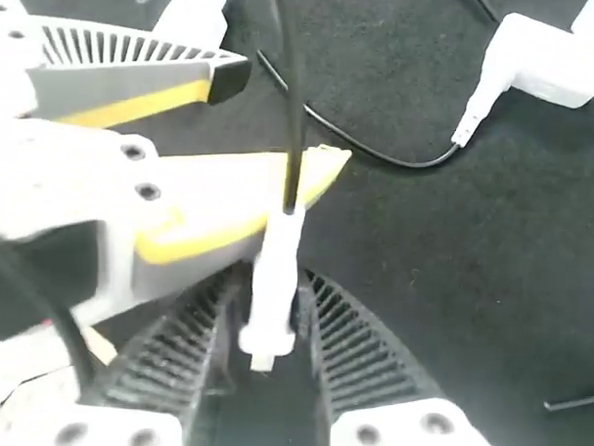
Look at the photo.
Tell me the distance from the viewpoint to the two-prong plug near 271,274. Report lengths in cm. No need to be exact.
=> 11 centimetres
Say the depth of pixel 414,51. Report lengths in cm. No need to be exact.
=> 22 centimetres
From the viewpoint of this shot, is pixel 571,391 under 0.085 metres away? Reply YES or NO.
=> NO
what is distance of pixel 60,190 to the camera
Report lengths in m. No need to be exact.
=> 0.07 metres
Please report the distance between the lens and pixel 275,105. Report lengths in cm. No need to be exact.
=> 23 centimetres
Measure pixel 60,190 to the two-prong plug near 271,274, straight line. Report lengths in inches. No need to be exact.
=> 2 inches
